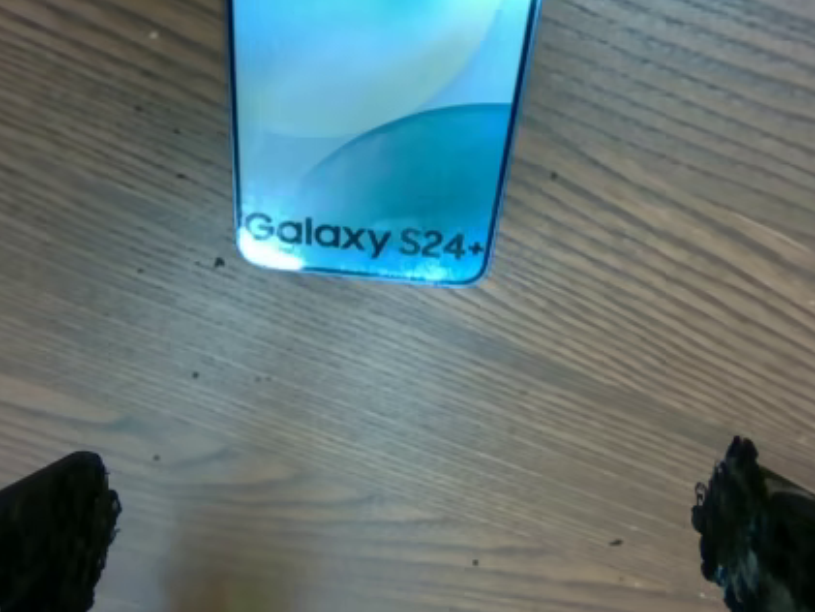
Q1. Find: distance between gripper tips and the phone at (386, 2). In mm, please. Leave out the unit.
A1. 110

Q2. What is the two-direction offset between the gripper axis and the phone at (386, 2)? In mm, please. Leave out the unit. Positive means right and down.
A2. (-7, -63)

